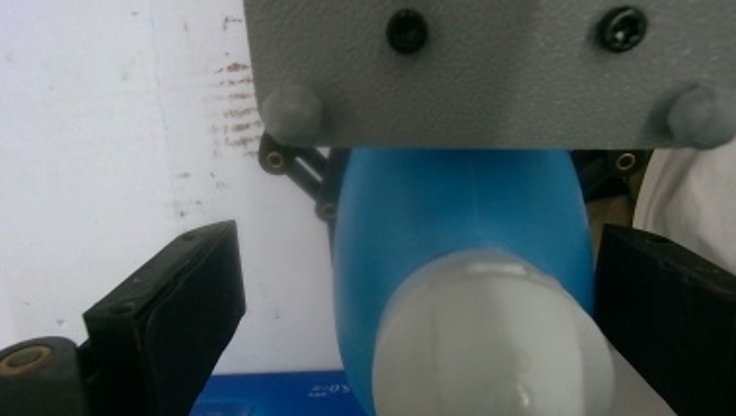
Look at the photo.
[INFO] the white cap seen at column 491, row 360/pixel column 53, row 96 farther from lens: Pixel column 53, row 96
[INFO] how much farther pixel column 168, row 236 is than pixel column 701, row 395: 280mm
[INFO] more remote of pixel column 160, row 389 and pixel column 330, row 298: Pixel column 330, row 298
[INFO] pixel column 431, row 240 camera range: 74mm
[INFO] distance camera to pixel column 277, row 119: 55mm
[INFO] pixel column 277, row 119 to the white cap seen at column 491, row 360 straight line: 41mm
